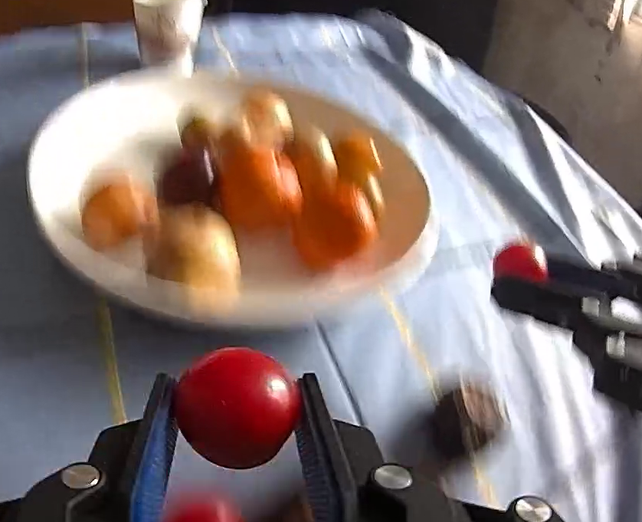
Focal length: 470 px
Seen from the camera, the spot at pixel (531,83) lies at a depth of 149.8 cm.
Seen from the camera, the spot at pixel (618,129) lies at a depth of 126.3 cm.
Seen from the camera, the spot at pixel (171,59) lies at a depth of 41.6 cm.
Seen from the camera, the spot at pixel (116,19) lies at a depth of 103.6 cm.
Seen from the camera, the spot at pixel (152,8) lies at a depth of 37.1 cm.
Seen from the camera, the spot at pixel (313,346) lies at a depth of 23.9 cm.
